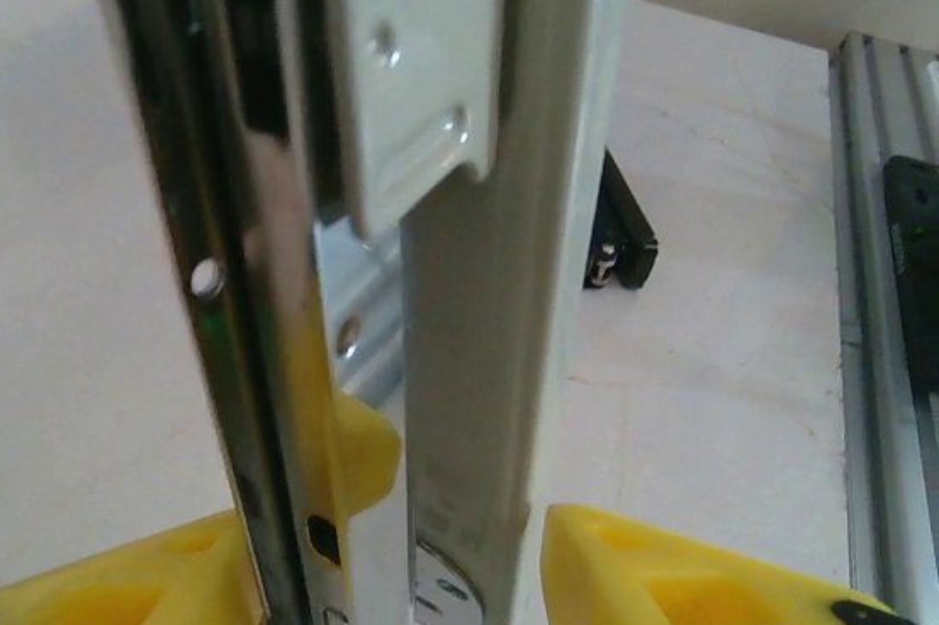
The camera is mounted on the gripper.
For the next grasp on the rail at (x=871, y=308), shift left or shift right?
Right.

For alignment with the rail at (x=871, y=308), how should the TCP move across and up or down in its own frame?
Right: 9.7 inches; down: 3.4 inches.

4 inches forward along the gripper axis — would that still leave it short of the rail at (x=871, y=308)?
Yes.

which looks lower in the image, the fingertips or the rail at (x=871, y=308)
The fingertips.

